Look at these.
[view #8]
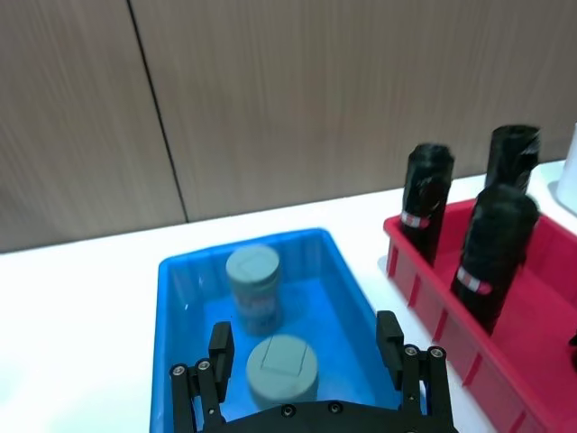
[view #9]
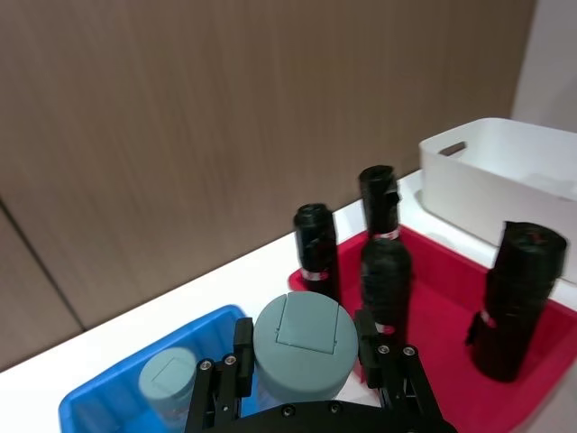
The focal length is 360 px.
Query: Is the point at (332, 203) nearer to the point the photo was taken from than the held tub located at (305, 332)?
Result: no
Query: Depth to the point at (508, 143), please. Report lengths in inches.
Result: ~24.7 in
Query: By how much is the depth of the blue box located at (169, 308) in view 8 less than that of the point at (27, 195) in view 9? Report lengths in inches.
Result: 2.5 in
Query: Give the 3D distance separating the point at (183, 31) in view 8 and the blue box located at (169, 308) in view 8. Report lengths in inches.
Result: ~11.5 in
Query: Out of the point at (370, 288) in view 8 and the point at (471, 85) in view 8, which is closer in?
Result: the point at (370, 288) in view 8
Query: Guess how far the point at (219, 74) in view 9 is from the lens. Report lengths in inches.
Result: ~17.1 in
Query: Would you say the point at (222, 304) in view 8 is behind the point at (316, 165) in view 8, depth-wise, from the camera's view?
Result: no
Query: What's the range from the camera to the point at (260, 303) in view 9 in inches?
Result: ~18.6 in
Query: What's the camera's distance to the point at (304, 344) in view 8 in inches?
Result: ~9.7 in
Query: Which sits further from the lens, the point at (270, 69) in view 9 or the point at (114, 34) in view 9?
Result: the point at (270, 69) in view 9
